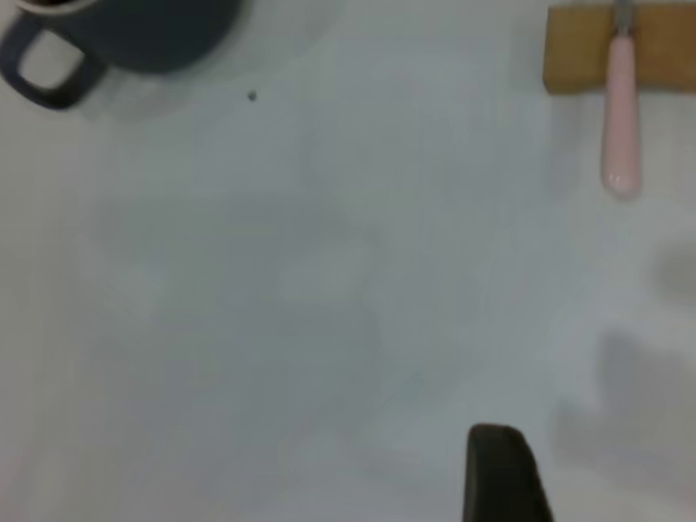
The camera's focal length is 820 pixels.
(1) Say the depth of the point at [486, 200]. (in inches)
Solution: ~14.2in
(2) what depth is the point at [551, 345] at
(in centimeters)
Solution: ~34.7cm
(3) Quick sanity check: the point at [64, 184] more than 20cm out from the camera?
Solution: yes
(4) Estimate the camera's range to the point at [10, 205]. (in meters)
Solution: ~0.432m
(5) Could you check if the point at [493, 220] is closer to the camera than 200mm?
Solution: no
